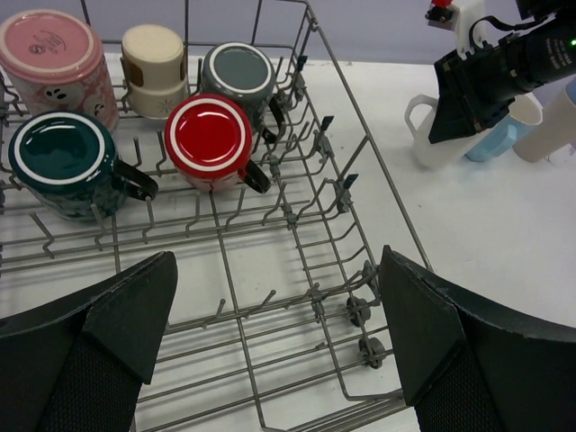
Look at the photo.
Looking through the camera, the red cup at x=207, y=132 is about 32.8 cm away.
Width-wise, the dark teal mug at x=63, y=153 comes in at 11.4 cm.
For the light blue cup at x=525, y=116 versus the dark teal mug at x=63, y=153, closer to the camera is the dark teal mug.
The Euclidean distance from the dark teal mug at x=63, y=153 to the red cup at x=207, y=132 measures 12.4 cm.
